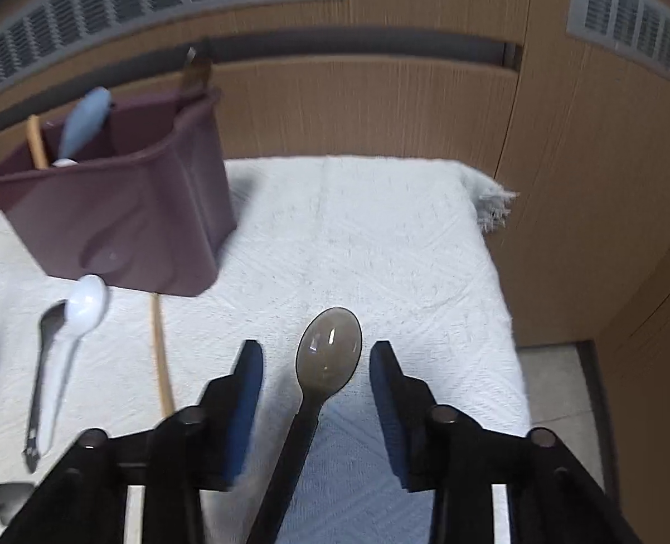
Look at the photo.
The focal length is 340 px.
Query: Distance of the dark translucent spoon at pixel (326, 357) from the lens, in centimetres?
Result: The distance from the camera to the dark translucent spoon at pixel (326, 357) is 15.0 cm.
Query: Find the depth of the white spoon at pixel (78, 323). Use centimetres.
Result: The white spoon at pixel (78, 323) sits 19.1 cm from the camera.
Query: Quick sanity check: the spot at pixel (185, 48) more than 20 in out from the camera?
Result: no
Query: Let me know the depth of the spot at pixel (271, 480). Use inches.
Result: Seen from the camera, the spot at pixel (271, 480) lies at a depth of 5.3 in.
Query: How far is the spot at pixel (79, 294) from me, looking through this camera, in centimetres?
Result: In camera coordinates, the spot at pixel (79, 294) has a depth of 19.4 cm.
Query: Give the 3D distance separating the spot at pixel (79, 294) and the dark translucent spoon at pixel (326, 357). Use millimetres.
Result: Straight-line distance, the spot at pixel (79, 294) to the dark translucent spoon at pixel (326, 357): 183 mm.
